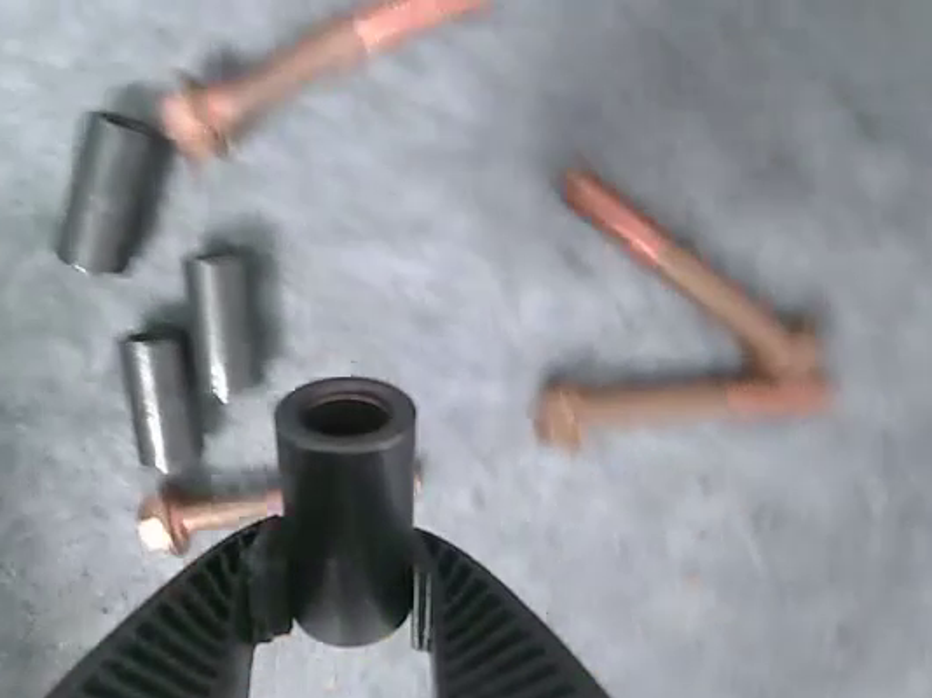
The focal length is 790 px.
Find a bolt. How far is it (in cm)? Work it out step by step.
Position in the image: (784, 353)
Opposite edges: (564, 192), (816, 372)
Size in pixels = sqrt((816 - 564)^2 + (372 - 192)^2) = 310 px
True size: about 7.9 cm
Depth = focal length * true size / size in pixels = 790 * 7.9 / 310 = 20.1 cm
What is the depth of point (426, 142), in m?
0.18
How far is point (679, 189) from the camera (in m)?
0.19
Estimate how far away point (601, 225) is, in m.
0.18
